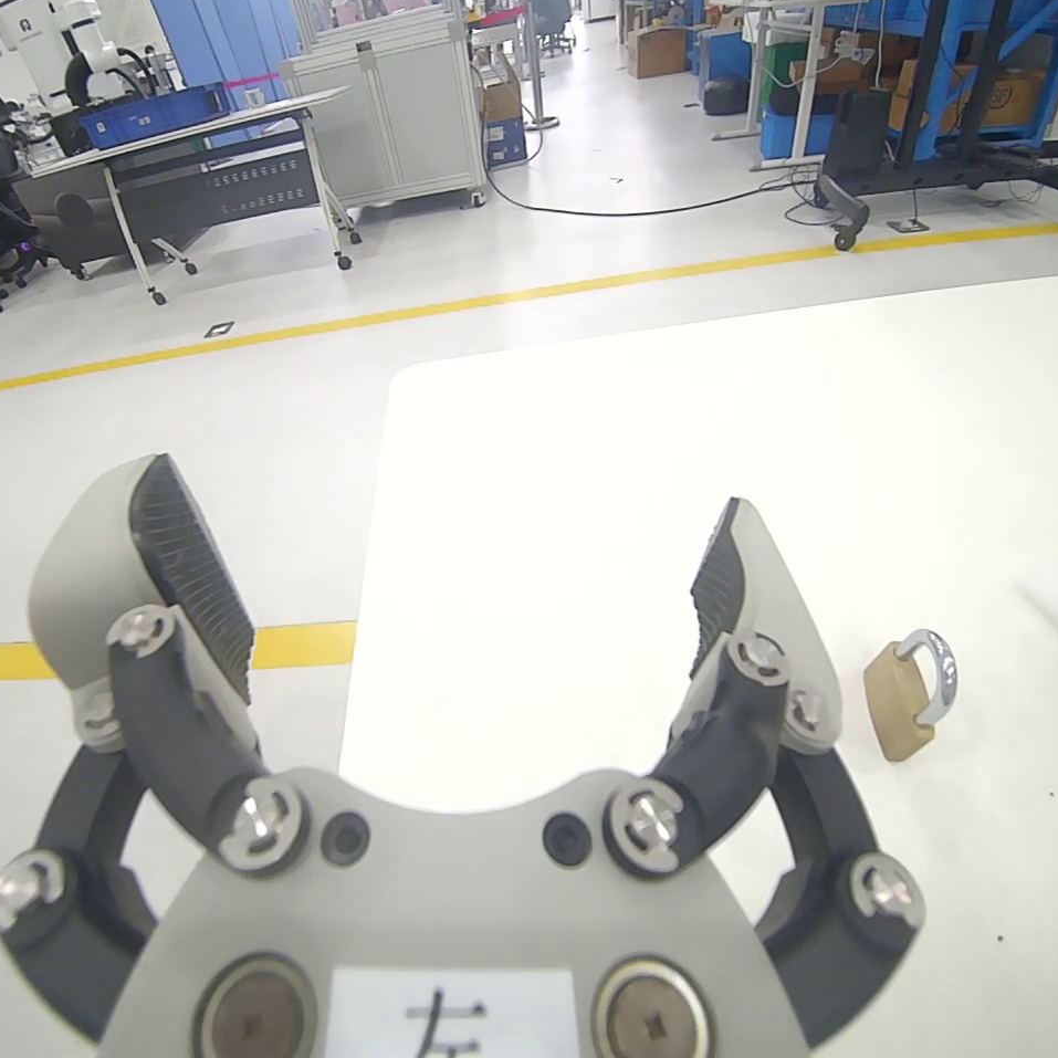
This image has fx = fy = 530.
How wide should I open the fingers to get around the brass padlock seen at (905, 697)? (Unit: centimetres)
4.1 centimetres
How far from the camera would you say the brass padlock seen at (905, 697) is? (Unit: centimetres)
23.6 centimetres
